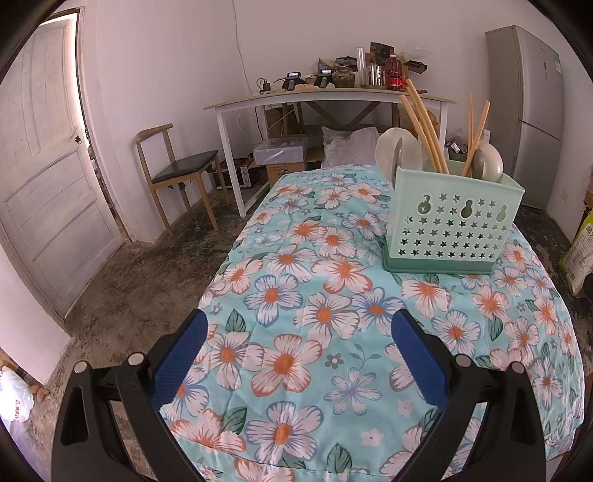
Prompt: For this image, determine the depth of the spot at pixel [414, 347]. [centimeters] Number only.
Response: 7.8

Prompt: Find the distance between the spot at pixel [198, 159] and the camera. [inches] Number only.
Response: 48.7

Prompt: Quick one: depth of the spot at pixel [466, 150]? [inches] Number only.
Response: 57.0

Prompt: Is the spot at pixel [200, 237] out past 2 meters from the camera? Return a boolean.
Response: false

